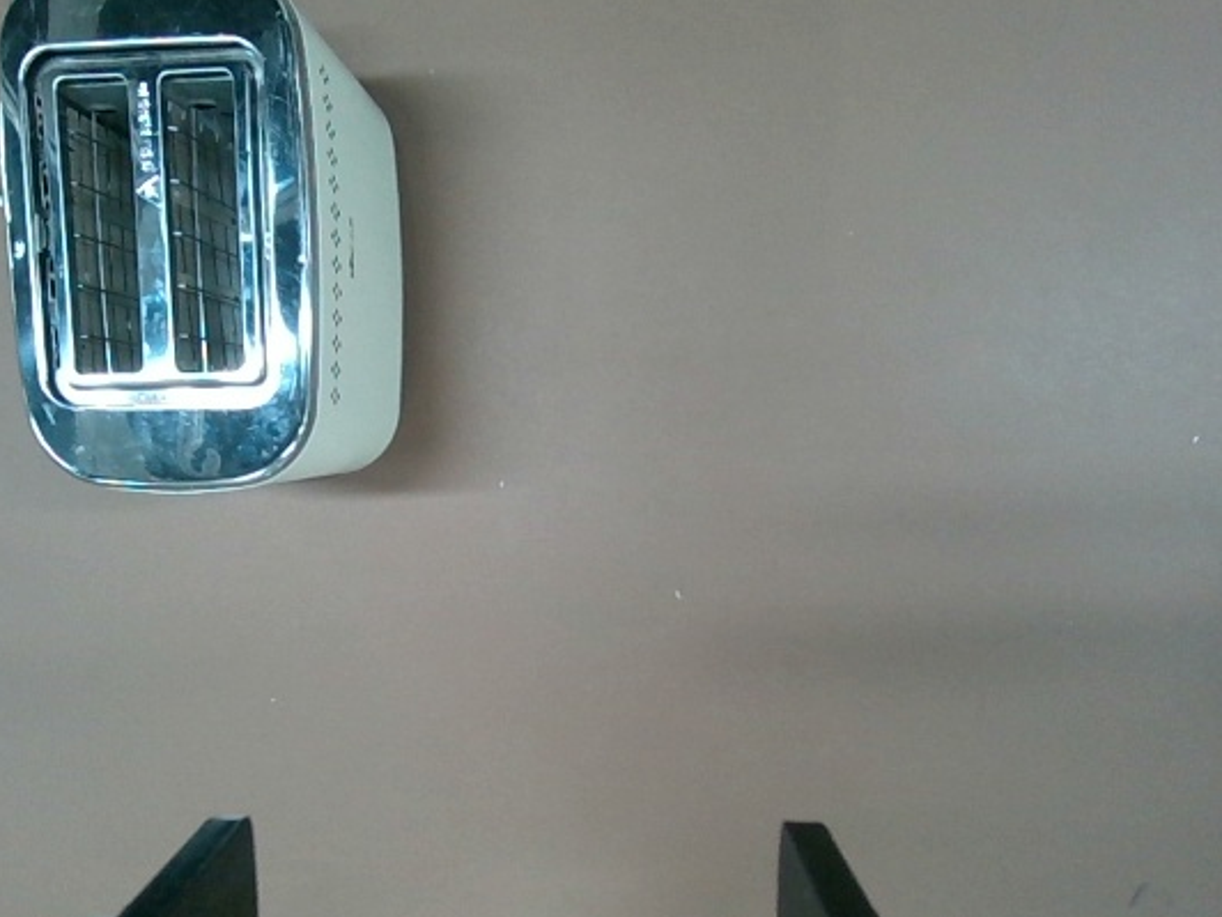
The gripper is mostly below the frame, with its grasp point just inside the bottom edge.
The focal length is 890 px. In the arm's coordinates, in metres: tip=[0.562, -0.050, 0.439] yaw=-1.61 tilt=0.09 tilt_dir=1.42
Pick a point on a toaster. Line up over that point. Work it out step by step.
Toaster: pixel (205, 219)
Spot straight below the gripper: (615, 578)
Offset right in the picture: about -0.208 m
Offset up in the picture: about 0.210 m
Picture right, in the arm's axes = (cos(yaw), sin(yaw)) = (cos(-1.61), sin(-1.61)) = (-0.039, -0.999)
Picture up, in the arm's axes = (-sin(yaw), cos(yaw)) = (0.999, -0.039)
Move = offset right * picture right + offset up * picture up = -0.208 * (-0.039, -0.999) + 0.210 * (0.999, -0.039) = (0.218, 0.200) m
New position = tip + move = (0.562, -0.050) + (0.218, 0.200) = (0.780, 0.150) m
Length of the move = sqrt(0.218^2 + 0.200^2) = 0.296 m
Already lined up (within 0.02 m)? 0.296 >= 0.02, so no
